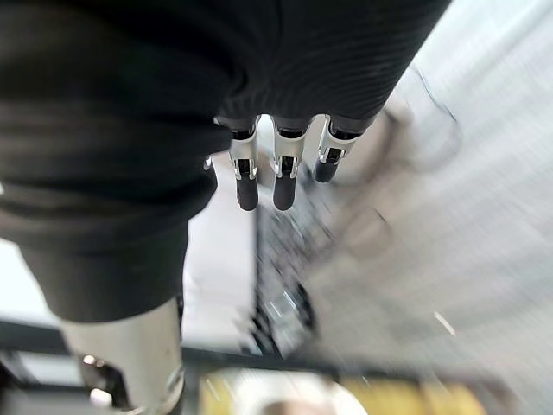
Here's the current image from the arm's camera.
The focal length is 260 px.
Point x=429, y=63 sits 0.813 metres from the camera.
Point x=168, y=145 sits 0.047 metres from the camera.
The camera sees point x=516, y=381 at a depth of 0.456 metres.
